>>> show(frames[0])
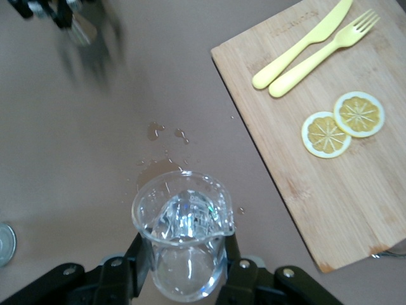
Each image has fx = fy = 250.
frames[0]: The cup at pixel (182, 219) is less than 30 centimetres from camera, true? Yes
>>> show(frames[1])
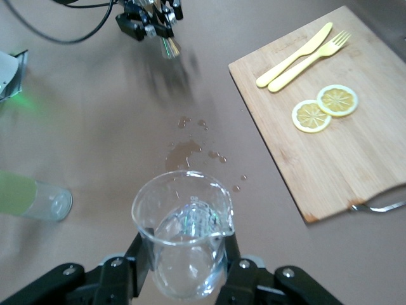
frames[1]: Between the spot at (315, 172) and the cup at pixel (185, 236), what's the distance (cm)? 27.2
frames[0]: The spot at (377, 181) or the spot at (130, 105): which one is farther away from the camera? spot at (130, 105)
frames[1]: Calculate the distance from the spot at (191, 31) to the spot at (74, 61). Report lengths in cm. 37.5
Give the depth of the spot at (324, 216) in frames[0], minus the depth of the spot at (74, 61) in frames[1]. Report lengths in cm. -42.2
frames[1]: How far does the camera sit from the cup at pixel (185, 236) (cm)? 15.1
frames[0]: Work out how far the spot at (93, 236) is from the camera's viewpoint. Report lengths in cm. 37.0
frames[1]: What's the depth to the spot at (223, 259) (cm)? 14.5
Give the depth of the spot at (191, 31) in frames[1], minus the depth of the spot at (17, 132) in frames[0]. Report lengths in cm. 16.2
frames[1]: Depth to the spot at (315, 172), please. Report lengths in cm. 35.8
